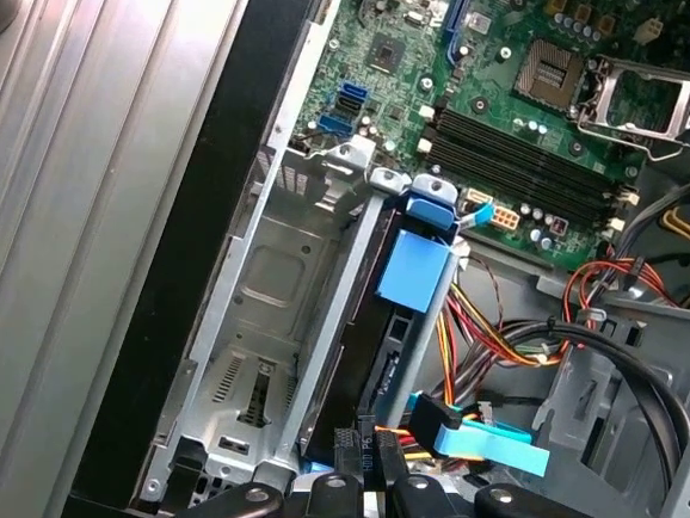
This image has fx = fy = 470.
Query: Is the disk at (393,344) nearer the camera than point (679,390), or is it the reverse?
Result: That would be the disk at (393,344).
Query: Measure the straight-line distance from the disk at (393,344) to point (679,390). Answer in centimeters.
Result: I get 16.9 centimeters.
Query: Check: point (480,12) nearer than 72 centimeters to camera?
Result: Yes
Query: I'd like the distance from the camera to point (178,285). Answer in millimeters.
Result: Approximately 151 millimeters.
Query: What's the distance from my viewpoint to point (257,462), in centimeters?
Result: I'd estimate 17.4 centimeters.
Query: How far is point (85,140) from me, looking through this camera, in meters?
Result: About 0.312 meters.
